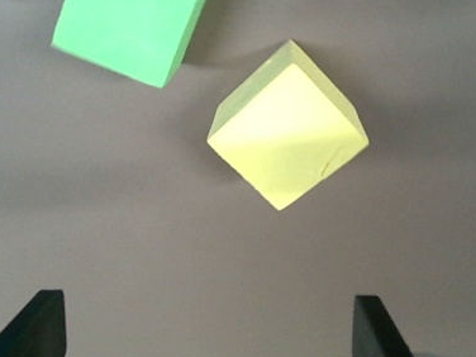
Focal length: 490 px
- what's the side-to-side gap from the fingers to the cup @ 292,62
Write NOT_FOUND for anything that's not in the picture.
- NOT_FOUND
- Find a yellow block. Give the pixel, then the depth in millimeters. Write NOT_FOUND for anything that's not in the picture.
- 288,143, 260 mm
